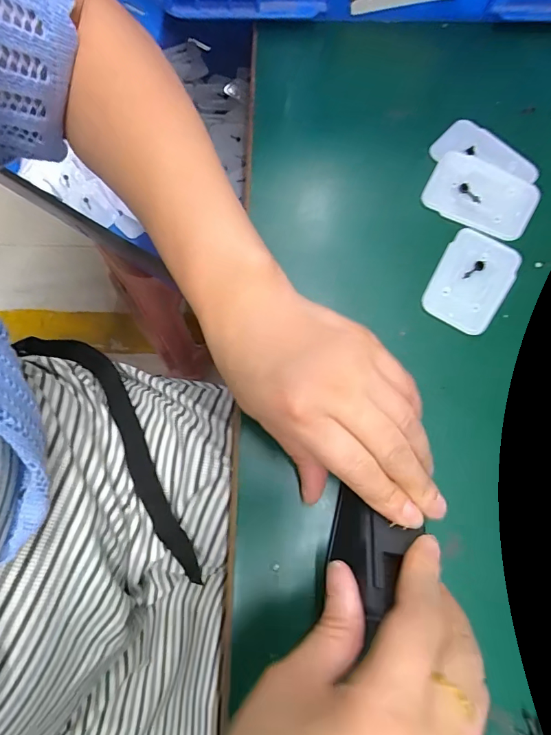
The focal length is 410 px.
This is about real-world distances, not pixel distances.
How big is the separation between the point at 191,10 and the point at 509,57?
0.826 feet

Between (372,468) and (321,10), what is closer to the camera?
(372,468)

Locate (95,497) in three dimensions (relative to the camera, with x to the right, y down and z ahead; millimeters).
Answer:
(-129, 93, 292)

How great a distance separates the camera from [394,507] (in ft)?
0.63

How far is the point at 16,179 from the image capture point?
523 millimetres

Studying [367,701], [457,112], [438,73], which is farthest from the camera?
[438,73]

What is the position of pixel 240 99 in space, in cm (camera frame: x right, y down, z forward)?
(-5.4, -41.6, 63.3)

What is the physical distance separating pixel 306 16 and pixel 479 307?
0.876ft

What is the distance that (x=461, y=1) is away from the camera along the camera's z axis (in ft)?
1.04

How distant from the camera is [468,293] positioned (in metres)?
0.26

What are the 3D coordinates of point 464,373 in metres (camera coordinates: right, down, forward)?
(0.116, 0.004, 0.250)

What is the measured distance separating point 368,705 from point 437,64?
429 millimetres

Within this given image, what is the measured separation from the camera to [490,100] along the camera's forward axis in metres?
0.30

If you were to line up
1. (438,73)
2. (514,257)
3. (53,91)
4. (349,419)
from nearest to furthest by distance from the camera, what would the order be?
(349,419)
(53,91)
(514,257)
(438,73)

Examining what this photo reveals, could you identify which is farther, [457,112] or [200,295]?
[457,112]

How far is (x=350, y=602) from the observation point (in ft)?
0.58

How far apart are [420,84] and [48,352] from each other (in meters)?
0.39

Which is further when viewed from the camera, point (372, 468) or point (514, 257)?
point (514, 257)

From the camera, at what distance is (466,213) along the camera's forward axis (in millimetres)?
275

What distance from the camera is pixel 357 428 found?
0.18 m

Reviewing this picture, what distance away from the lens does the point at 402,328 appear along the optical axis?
25.5cm

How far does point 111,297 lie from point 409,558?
46.48 inches

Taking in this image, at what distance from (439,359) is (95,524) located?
10.04 inches
